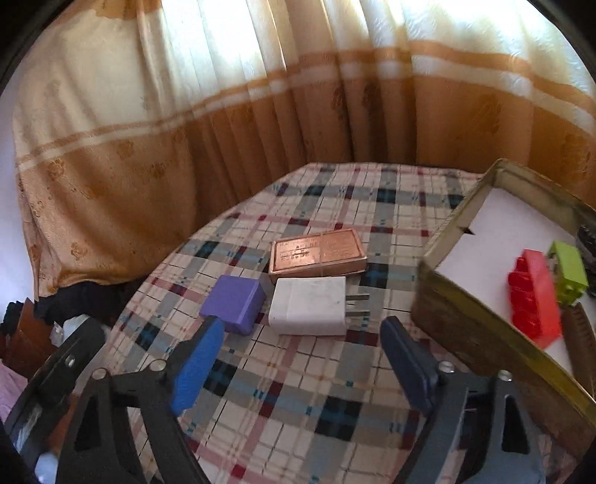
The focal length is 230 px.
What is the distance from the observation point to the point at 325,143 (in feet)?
1.551

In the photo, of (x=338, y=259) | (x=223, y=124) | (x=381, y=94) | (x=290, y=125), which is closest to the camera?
(x=338, y=259)

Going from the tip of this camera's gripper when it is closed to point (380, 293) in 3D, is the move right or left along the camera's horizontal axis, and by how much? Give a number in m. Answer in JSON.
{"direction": "right", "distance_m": 0.056}

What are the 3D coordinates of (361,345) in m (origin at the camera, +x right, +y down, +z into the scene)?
(0.038, 0.055, 0.131)

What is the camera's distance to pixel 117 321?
174 mm

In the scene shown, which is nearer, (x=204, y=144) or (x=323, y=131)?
(x=323, y=131)

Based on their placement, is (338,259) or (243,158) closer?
(338,259)

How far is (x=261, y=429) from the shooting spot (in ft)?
0.341

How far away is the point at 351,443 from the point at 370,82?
53.0 cm

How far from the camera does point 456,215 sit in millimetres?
128

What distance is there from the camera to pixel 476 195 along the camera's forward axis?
14.8cm

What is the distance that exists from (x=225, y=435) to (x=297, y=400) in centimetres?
5.1

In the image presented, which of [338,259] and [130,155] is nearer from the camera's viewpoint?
[338,259]

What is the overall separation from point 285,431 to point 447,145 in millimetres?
461

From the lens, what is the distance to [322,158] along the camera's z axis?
50.6 cm

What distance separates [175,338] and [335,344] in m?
0.124

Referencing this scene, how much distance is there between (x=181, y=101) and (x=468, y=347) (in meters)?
1.207

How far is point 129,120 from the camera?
61.4cm

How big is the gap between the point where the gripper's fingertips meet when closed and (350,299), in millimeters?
39

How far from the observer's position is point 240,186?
0.964 m

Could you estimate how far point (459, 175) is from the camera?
225 millimetres

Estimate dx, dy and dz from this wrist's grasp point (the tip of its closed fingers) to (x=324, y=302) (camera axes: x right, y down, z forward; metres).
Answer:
(0.014, -0.009, 0.007)

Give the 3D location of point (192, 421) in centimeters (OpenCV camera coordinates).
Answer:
(-7.0, 10.8, 10.8)

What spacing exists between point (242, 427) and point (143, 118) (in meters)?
1.098

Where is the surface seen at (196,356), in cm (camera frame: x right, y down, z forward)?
(-4.2, 4.0, 7.9)

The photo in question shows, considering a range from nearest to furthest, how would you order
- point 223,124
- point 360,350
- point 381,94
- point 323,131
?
1. point 360,350
2. point 381,94
3. point 323,131
4. point 223,124

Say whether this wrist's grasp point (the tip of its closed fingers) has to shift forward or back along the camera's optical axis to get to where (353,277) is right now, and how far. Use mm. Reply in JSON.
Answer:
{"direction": "forward", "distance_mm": 42}
